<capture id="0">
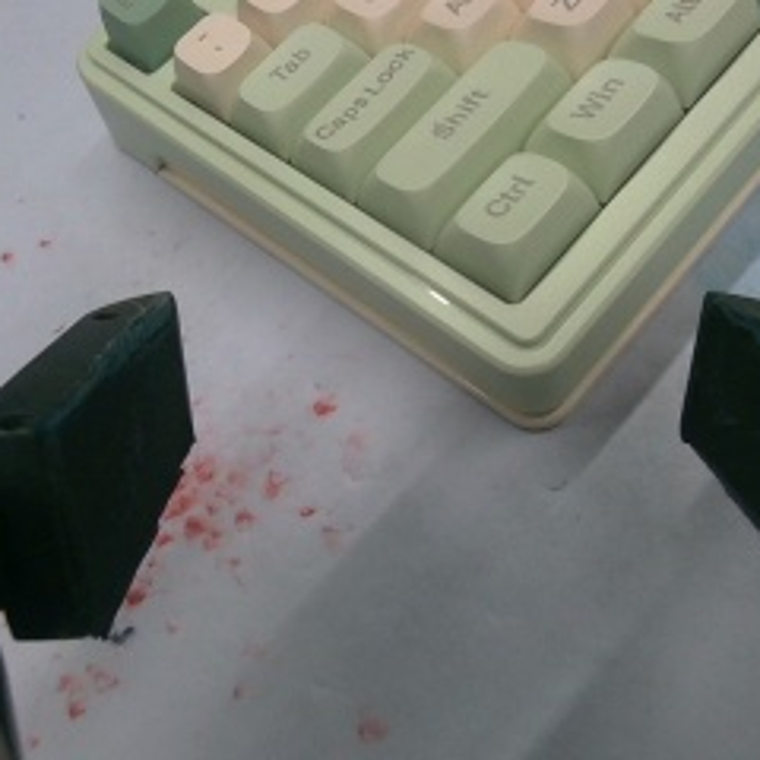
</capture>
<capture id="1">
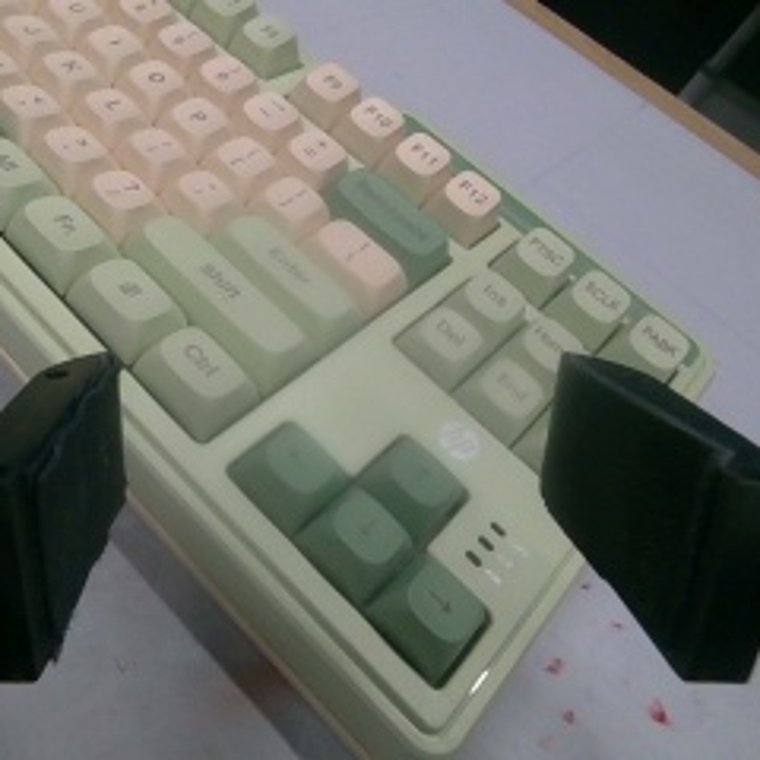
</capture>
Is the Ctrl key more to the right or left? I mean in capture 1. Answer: left
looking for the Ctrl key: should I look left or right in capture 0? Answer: right
